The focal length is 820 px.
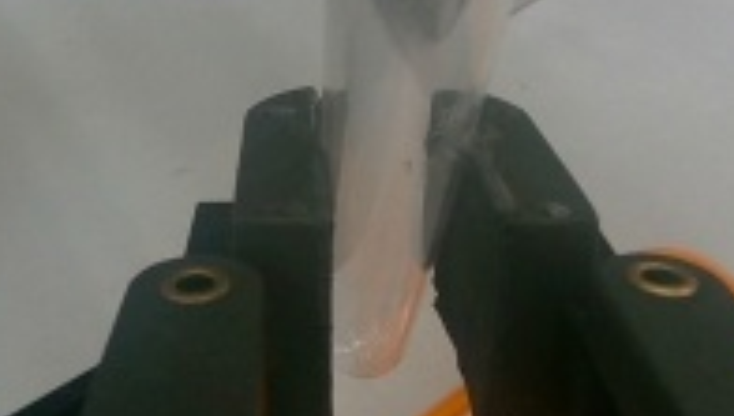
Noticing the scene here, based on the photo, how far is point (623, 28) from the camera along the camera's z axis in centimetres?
28.2

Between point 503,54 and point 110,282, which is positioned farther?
point 503,54

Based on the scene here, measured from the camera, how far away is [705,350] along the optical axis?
6.6 centimetres

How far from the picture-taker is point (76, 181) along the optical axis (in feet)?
0.820

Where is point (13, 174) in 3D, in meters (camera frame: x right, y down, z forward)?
(-0.112, -0.011, 0.252)

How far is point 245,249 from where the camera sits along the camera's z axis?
0.254 ft

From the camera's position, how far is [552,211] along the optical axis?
78mm

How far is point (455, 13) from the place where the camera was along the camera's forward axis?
2.69 inches

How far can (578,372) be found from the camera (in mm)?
80

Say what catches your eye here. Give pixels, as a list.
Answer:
- clear glass test tube (410, 95)

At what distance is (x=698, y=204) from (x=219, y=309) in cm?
20.1

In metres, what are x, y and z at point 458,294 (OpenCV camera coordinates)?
(0.010, 0.009, 0.091)

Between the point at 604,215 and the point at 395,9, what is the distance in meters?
0.182

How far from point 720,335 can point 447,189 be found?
0.100ft

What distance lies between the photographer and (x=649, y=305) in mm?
72

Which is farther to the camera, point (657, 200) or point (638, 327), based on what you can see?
point (657, 200)

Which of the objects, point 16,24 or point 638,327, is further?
point 16,24

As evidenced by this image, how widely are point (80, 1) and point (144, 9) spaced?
26mm
